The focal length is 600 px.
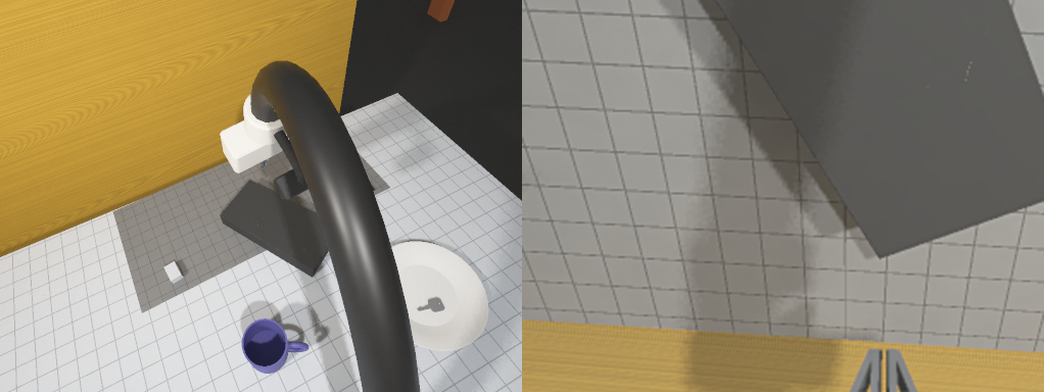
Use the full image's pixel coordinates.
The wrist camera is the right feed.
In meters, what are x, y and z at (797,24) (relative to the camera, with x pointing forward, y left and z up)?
(0.278, -0.008, 0.077)

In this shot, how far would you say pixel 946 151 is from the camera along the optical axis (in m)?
0.30

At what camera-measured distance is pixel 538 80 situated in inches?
14.52

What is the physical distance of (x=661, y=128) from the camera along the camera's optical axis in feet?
1.22

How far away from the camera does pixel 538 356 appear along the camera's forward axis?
798 millimetres

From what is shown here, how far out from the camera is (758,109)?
13.87 inches

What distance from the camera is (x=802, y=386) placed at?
2.404ft

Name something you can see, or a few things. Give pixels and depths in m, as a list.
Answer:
- box (886, 55): 0.278 m

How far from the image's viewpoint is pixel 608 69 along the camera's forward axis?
0.36 meters

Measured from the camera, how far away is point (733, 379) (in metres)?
0.75
